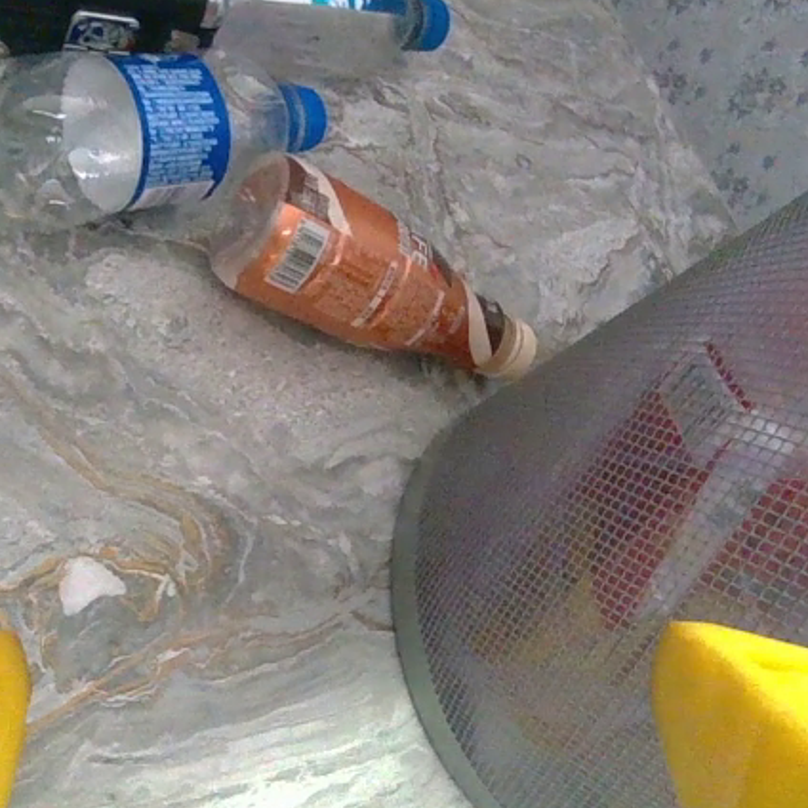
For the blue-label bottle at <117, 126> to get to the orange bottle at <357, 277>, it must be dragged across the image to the right.
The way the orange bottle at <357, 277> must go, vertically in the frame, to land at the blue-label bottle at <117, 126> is up.
